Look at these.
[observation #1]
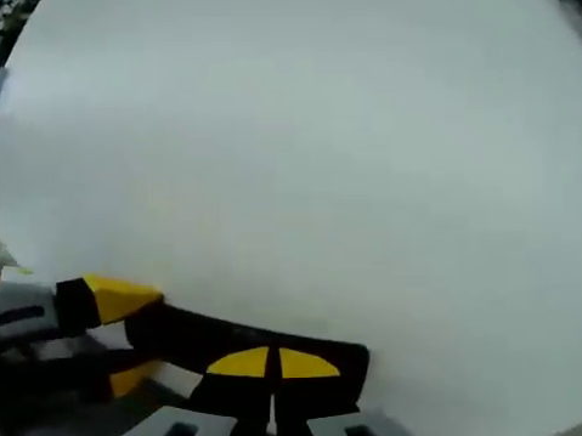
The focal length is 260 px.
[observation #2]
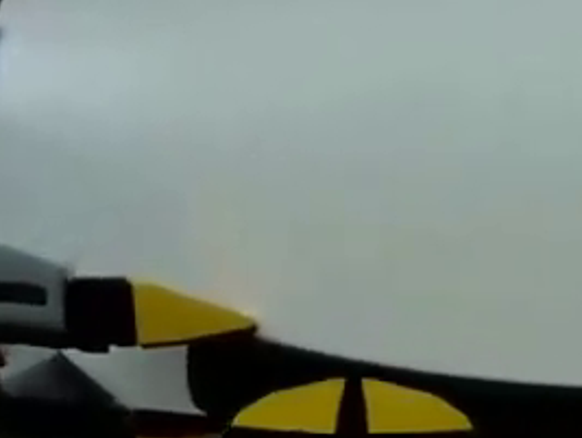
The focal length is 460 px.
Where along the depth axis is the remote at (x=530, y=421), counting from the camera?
0.097 m
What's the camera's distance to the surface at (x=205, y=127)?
0.205 m
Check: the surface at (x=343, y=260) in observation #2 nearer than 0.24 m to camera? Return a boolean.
True
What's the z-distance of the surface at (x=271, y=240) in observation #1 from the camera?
0.130 m
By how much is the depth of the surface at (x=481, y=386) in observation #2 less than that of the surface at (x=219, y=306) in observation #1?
0.026 m
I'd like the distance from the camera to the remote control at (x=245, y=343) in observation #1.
0.122 m
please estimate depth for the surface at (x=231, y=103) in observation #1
0.132 m
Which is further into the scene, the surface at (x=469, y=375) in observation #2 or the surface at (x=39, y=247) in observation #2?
The surface at (x=39, y=247) in observation #2
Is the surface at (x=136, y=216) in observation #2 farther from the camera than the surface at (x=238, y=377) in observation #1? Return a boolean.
True
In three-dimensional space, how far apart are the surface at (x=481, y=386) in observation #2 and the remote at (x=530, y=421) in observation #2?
0.017 m
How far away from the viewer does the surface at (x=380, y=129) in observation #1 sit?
0.120 m
